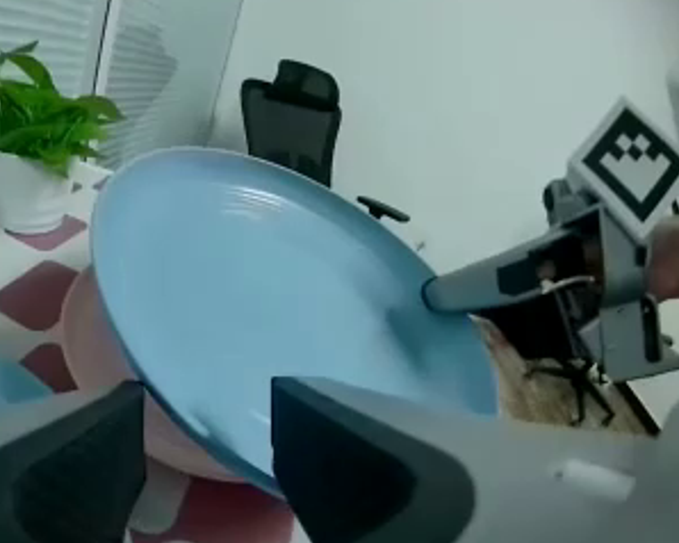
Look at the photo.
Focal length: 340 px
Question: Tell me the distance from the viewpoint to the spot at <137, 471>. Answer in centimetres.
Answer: 9.1 cm

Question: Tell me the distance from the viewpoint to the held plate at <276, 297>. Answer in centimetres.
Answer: 20.2 cm

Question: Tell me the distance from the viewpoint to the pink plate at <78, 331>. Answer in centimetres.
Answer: 18.9 cm

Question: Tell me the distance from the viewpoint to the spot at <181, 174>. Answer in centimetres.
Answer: 18.5 cm

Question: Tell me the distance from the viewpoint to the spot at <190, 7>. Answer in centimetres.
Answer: 74.0 cm

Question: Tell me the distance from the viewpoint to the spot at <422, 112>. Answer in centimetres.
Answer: 180.7 cm

